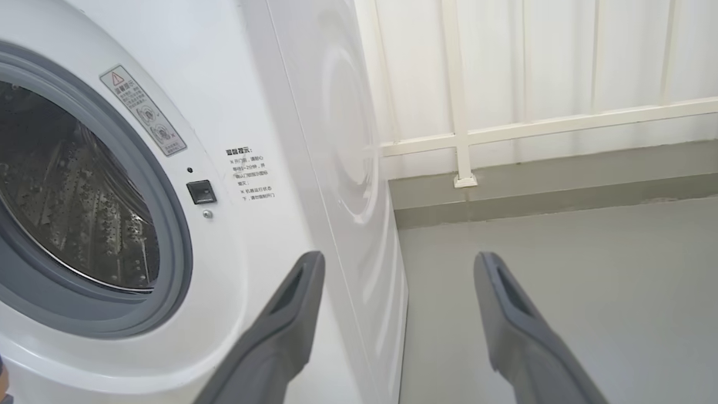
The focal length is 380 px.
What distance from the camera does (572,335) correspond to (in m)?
0.659

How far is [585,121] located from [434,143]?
16.48 inches

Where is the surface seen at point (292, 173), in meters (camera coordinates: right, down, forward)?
(-0.054, -0.024, 0.320)

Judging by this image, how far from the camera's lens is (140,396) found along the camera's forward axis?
486mm

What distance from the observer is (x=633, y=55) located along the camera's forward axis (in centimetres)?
96.7

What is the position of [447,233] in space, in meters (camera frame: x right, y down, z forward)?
(0.256, 0.092, 1.071)

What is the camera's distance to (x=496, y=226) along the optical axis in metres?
1.051

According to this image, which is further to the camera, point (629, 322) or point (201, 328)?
point (629, 322)

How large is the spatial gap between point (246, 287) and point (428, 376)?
43.1 cm

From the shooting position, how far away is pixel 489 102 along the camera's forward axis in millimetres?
1077

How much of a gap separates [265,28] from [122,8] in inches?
3.93

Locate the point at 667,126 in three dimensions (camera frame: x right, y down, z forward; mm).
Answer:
(945, -233, 1071)

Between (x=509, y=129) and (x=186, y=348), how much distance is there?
93.8 centimetres

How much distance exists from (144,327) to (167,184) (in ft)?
0.647

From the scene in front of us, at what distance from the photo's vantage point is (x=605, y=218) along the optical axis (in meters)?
0.957

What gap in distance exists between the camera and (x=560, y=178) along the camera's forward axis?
1066mm

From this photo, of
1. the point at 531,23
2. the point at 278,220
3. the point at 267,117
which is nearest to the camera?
the point at 267,117

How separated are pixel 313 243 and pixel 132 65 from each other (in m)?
0.207

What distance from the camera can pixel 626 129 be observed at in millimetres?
1097

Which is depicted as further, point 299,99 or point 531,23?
point 531,23

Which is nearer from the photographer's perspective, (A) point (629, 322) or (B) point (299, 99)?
(B) point (299, 99)

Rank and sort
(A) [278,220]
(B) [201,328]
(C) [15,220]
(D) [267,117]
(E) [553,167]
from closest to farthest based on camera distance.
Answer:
(D) [267,117], (A) [278,220], (B) [201,328], (C) [15,220], (E) [553,167]

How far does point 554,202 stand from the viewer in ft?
3.342
